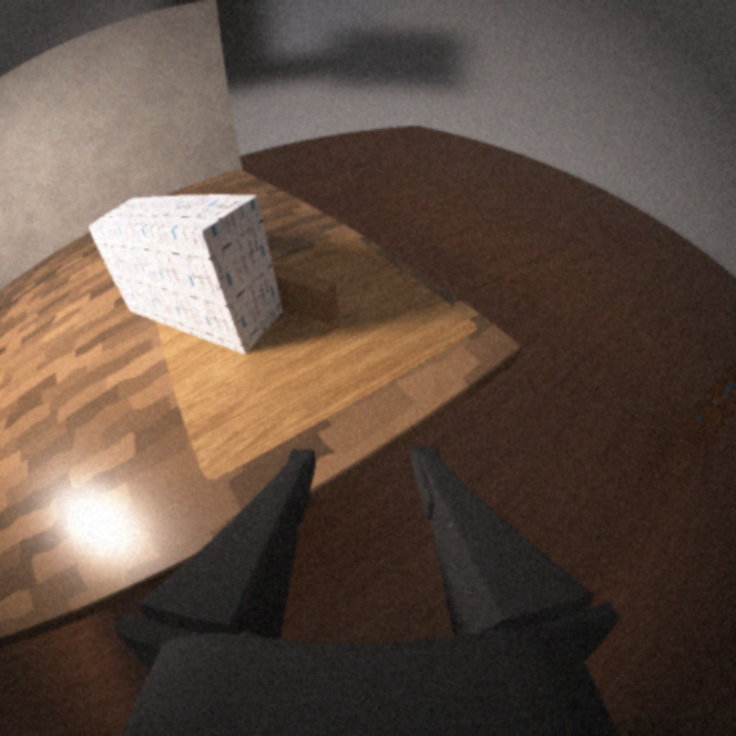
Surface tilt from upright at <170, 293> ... 0°
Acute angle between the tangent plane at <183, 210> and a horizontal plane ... 0°
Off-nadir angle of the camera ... 40°
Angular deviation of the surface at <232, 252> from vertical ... 0°
